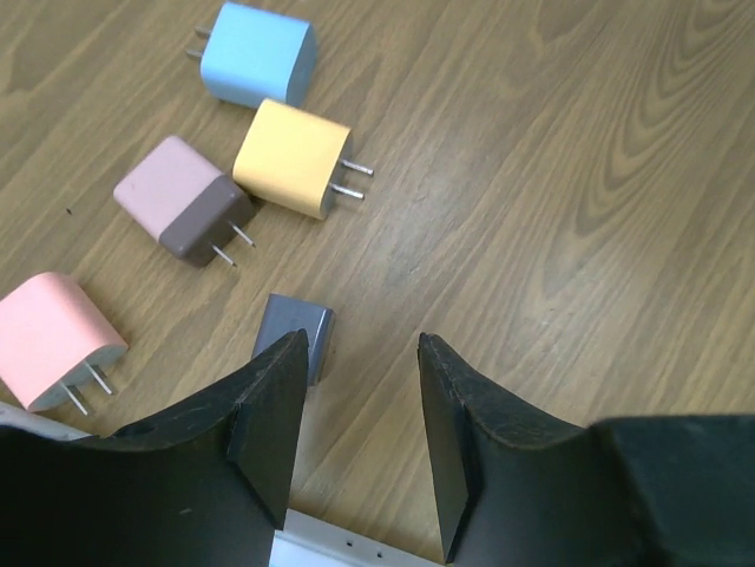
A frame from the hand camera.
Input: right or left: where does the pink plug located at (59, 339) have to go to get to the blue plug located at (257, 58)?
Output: right
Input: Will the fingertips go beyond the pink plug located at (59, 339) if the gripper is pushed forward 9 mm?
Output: no
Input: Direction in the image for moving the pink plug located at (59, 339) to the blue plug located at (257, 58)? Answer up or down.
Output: up
